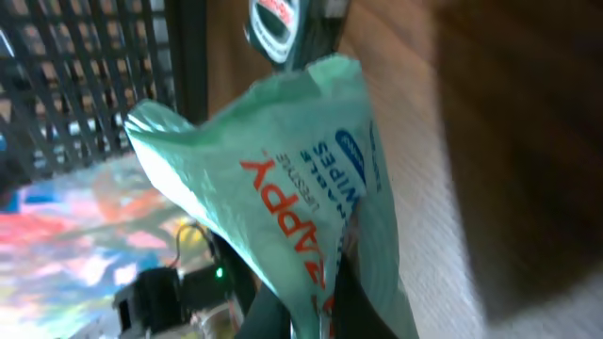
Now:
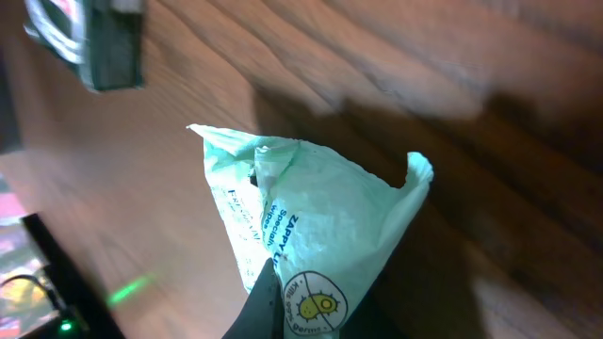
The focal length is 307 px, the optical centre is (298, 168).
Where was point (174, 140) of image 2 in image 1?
hidden
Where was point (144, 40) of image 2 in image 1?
[342, 43]
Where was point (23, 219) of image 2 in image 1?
hidden
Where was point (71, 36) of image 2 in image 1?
[281, 40]
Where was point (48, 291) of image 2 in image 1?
[209, 242]
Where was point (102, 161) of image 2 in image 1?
hidden
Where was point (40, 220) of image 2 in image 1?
hidden
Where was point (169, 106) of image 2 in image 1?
hidden
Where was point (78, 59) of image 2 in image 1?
[282, 60]
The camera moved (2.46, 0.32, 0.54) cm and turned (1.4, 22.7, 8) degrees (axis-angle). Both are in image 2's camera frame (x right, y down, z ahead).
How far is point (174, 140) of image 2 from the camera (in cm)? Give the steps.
Match in image 1: hidden, so can't triangulate
Depth by eye ~ 15.6 cm
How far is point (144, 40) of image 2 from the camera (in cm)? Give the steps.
Match in image 1: (342, 43)
Lens distortion: small
With the camera's turn undone = (342, 43) rotated by (-1.4, -22.7, -8) degrees = (201, 51)
Disparity in x = 201 - 144 = 57 px
Pixels from centre = 201 - 298 = -97 px
Depth = (focal length * move right - pixels from centre * move ahead) / disparity = (307 * 2.46 - (-97) * 0.54) / 57 = (755.22 - (-52.38)) / 57 = 807.6 / 57 = 14.2 cm
